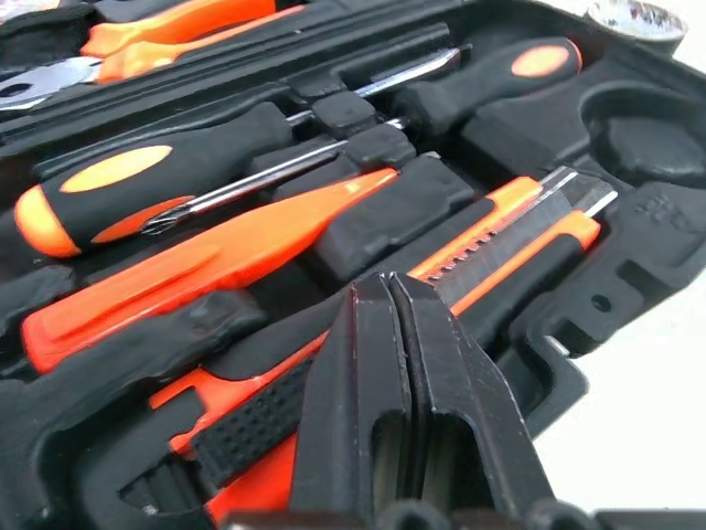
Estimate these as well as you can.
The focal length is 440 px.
Give me the range from the camera to the orange-and-black utility knife near 517,232. A rough figure will do.
=> 12 centimetres.
Checking: how far is the slim orange tester screwdriver near 221,265 from my camera right now? A rough figure will do.
=> Roughly 11 centimetres from the viewpoint.
Judging from the image, how far is the orange-and-black utility knife near 517,232 from the slim orange tester screwdriver near 221,265? A rough figure will do.
=> 8 centimetres
Which is farther out, the spot at pixel 232,201 or the spot at pixel 67,399?
=> The more distant is the spot at pixel 232,201.
